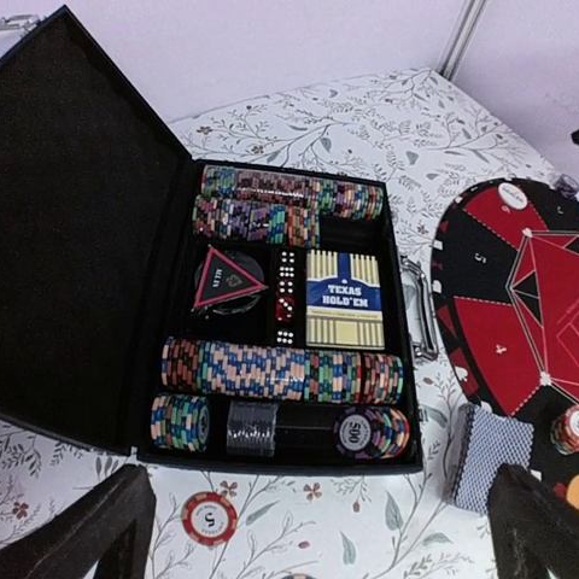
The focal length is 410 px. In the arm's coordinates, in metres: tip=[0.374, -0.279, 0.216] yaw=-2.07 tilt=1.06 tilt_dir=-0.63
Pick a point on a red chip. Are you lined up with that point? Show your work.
Red chip: pixel (209, 515)
Where the gripper would land if it went straight down: (259, 516)
Error right in the image ~ -0.036 m
Error up in the image ~ -0.003 m
Image right, in the arm's axes = (cos(yaw), sin(yaw)) = (cos(-2.07), sin(-2.07)) = (-0.479, -0.878)
Image up, in the arm's axes = (-sin(yaw), cos(yaw)) = (0.878, -0.479)
Move = error right * image right + error up * image up = -0.036 * (-0.479, -0.878) + (-0.003) * (0.878, -0.479) = (0.015, 0.033) m
New position = tip + move = (0.374, -0.279) + (0.015, 0.033) = (0.389, -0.246) m
Length of the move = sqrt(0.015**2 + 0.033**2) = 0.036 m
Lined up (within 0.02 m)? 0.036 >= 0.02, so no
